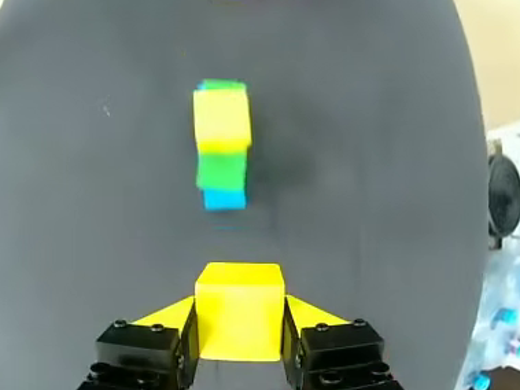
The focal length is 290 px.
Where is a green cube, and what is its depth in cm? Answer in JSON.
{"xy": [221, 170], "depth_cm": 18.4}
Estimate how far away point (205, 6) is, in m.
0.255
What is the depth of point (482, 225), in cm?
28.4
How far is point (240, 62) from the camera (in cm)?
25.6
